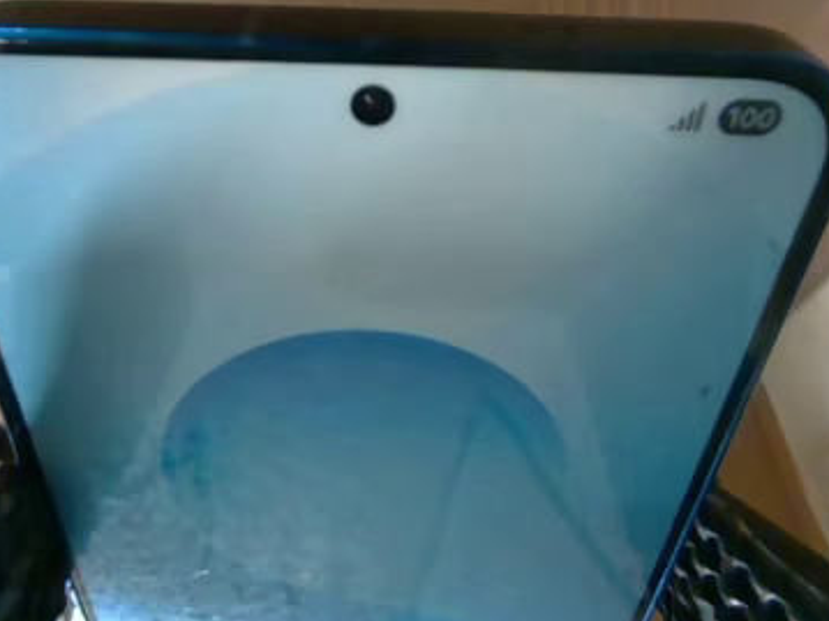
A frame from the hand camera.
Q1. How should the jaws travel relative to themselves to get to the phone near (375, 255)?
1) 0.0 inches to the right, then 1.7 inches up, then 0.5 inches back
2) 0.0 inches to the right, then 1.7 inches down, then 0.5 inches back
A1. 1)

